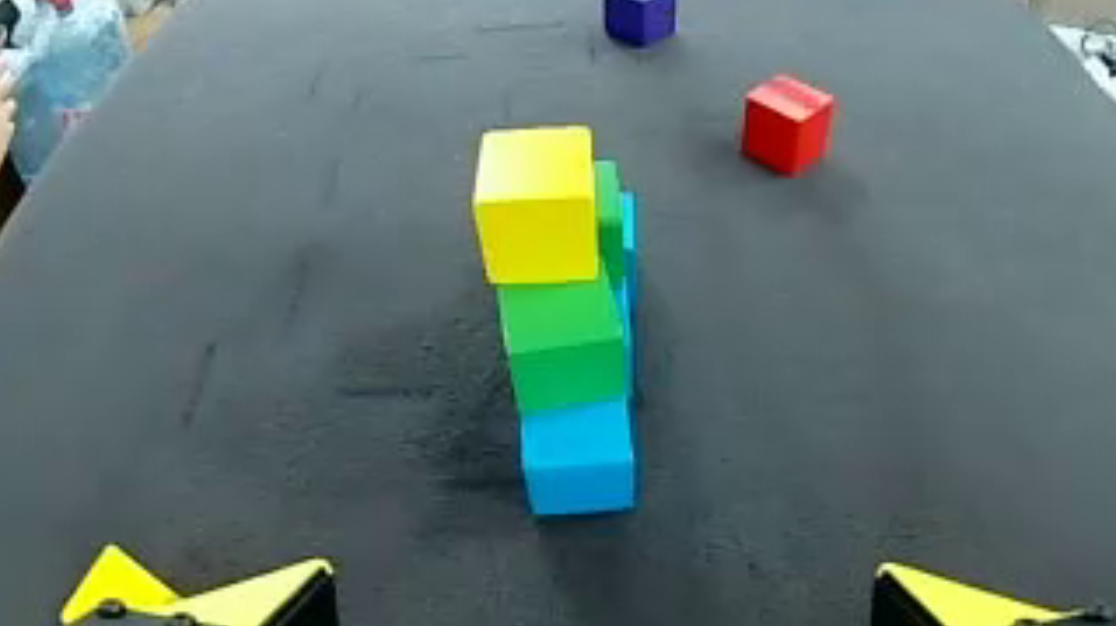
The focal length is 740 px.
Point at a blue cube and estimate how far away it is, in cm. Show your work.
Pixel: (578, 449)
Edges: (522, 466), (630, 454)
Apparent size = sqrt((630 - 522)^2 + (466 - 454)^2) = 109 px
Real size: about 3.0 cm
Distance from the camera = focal length * real size / apparent size = 740 * 3.0 / 109 = 20.4 cm
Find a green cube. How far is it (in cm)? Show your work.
Pixel: (561, 326)
Edges: (556, 286), (574, 404)
Apparent size = sqrt((574 - 556)^2 + (404 - 286)^2) = 119 px
Real size: about 3.3 cm
Distance from the camera = focal length * real size / apparent size = 740 * 3.3 / 119 = 20.5 cm
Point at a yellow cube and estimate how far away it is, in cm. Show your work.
Pixel: (540, 169)
Edges: (531, 131), (539, 281)
Apparent size = sqrt((539 - 531)^2 + (281 - 131)^2) = 150 px
Real size: about 4.1 cm
Distance from the camera = focal length * real size / apparent size = 740 * 4.1 / 150 = 20.2 cm
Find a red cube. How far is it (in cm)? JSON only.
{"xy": [788, 117], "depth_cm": 30.7}
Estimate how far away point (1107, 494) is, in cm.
21.1
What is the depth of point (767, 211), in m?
0.31
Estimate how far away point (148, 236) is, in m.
0.31
